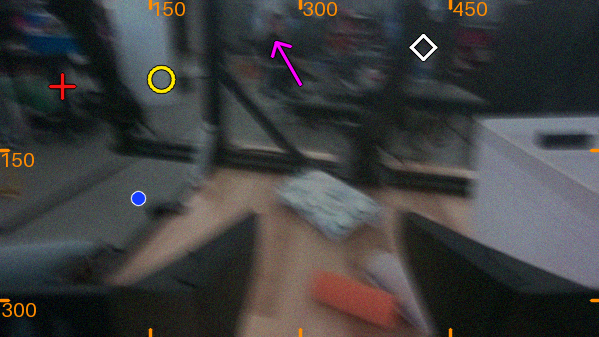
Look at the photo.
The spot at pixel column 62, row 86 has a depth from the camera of 2.74 m.
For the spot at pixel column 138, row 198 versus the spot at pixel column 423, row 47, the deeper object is the spot at pixel column 138, row 198.
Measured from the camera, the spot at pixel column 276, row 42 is 3.48 m away.
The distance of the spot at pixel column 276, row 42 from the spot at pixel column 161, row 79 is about 1.58 m.
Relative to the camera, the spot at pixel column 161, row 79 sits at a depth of 3.87 m.
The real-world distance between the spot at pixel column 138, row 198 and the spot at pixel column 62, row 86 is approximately 1.55 m.
